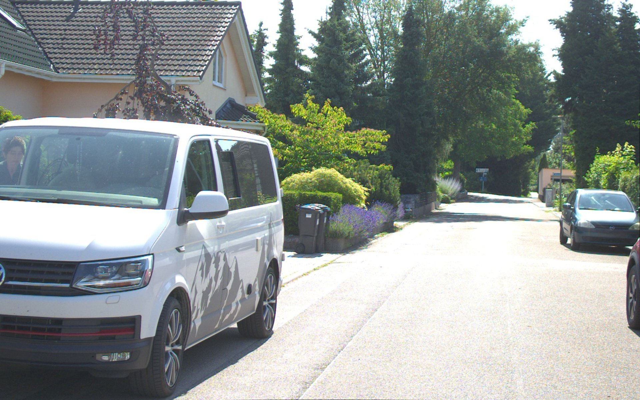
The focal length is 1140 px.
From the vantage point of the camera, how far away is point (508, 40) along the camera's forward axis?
168 feet

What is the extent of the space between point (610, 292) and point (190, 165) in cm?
922

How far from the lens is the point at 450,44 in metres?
50.9

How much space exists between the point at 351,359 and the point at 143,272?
265 cm

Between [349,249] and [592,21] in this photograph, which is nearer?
[349,249]

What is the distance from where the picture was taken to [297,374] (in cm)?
849

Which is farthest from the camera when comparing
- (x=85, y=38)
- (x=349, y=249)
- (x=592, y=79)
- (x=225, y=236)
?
(x=592, y=79)

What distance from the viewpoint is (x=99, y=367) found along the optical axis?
706 centimetres

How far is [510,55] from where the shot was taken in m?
52.0

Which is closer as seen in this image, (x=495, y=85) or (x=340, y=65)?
(x=340, y=65)

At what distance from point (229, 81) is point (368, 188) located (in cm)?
862

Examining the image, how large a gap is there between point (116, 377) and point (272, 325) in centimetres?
238

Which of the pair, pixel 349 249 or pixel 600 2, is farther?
pixel 600 2

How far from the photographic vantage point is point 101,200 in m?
7.66

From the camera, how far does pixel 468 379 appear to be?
8.32 meters

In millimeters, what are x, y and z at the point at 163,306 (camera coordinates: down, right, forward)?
(700, -992, 7318)

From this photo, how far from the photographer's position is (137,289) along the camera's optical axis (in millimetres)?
7144

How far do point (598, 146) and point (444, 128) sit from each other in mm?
7062

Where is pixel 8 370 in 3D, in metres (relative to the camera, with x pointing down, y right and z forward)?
(1.22, -2.19, 8.08)

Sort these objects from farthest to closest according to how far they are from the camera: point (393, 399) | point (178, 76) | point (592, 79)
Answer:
point (592, 79) → point (178, 76) → point (393, 399)

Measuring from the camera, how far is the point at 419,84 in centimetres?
4872

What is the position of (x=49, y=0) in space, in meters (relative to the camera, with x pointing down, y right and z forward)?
(-6.01, -8.30, 35.28)

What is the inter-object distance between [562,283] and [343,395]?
968 cm
